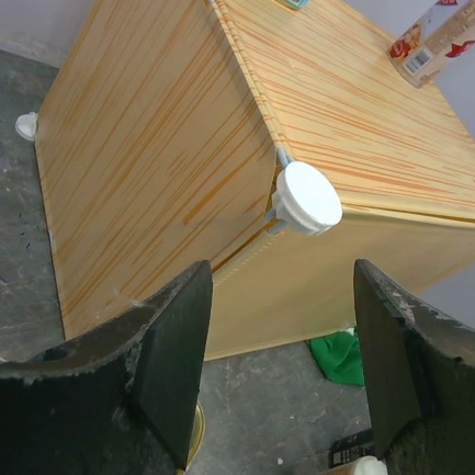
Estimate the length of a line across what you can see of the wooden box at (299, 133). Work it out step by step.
True size ≈ 49.5 cm
Edges: (40, 173), (451, 110)
Apparent size = √((451 − 40)² + (173 − 110)²) = 416 px
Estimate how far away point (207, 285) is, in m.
0.14
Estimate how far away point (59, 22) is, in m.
0.54
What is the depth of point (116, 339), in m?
0.08
